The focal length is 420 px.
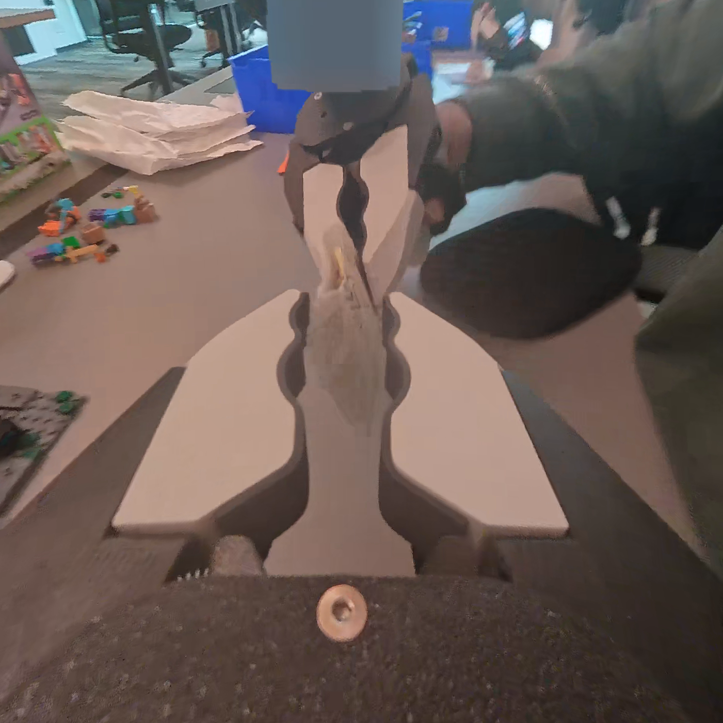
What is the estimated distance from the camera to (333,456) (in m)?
0.241

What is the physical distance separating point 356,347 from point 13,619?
12.9 cm

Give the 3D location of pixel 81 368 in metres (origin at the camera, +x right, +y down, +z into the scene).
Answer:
(-0.197, 0.003, 0.286)

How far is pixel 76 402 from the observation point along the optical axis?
0.261 metres

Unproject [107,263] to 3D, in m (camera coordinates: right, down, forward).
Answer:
(-0.238, -0.093, 0.373)

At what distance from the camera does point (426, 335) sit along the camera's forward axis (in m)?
0.106

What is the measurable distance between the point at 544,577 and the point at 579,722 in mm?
17

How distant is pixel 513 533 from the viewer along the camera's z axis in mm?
66

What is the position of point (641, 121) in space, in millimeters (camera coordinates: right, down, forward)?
(217, -189, 315)

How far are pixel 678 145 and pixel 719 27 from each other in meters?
0.077

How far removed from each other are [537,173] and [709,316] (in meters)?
0.175

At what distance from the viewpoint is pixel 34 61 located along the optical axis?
417.7 cm

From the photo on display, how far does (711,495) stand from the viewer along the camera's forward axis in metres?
0.214

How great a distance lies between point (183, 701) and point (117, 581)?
19 mm

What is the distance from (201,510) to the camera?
65 mm

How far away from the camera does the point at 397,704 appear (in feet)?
0.150

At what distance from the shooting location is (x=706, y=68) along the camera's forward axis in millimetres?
280
